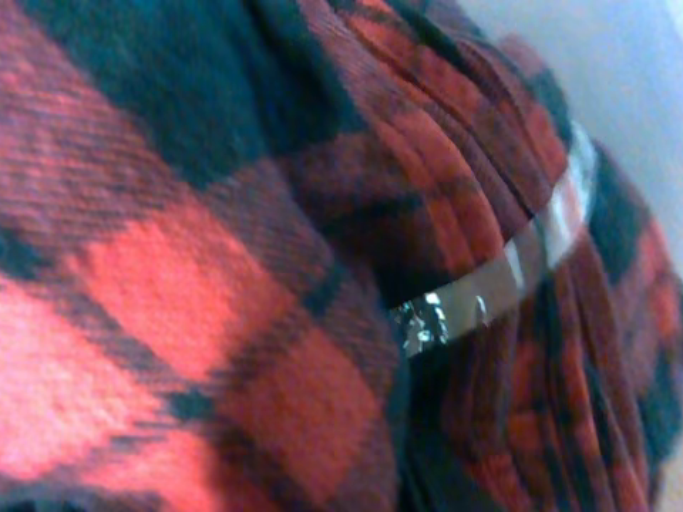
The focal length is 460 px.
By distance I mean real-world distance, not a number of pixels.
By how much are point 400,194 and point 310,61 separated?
0.140 feet

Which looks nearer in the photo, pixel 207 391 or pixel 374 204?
pixel 207 391

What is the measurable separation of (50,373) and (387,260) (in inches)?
3.27

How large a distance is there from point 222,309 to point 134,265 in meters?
0.018

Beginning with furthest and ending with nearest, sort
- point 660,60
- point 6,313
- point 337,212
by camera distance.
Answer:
point 660,60 > point 337,212 > point 6,313

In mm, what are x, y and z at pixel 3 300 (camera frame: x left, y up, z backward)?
(61, -8, -81)

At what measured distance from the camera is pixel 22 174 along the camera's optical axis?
0.083 metres

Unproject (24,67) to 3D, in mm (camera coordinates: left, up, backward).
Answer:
(60, 36, -85)

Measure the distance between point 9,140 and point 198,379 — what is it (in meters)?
0.056

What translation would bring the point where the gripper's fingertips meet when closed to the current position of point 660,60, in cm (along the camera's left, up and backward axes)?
(-14.4, 12.1, -11.1)

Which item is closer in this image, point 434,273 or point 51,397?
point 51,397

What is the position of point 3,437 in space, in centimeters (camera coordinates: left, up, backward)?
(6.3, -3.4, -8.4)

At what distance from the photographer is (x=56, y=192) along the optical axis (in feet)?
0.276

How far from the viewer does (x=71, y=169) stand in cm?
8.5

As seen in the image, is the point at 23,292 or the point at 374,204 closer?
the point at 23,292

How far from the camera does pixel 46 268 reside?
0.083 metres

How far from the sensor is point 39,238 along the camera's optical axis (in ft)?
0.271

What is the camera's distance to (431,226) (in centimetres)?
13.2

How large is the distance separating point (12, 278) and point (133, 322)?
0.022m

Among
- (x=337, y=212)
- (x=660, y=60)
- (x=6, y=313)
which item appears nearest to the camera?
(x=6, y=313)

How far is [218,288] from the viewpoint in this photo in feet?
0.292

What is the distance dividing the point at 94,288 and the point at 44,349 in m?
0.014

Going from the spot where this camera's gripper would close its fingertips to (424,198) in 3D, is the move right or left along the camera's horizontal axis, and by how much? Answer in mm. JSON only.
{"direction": "right", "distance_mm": 26}

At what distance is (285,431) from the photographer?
3.50 inches

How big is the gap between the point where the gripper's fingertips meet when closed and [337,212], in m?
0.054

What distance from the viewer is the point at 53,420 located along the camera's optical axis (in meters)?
0.083
